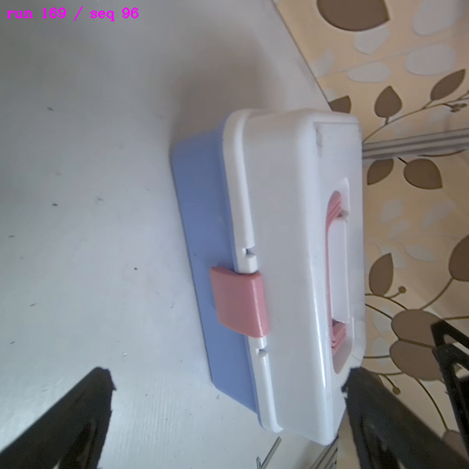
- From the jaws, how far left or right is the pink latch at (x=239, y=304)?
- right 0.9 centimetres
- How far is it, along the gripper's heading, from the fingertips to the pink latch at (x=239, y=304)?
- approximately 9.9 centimetres
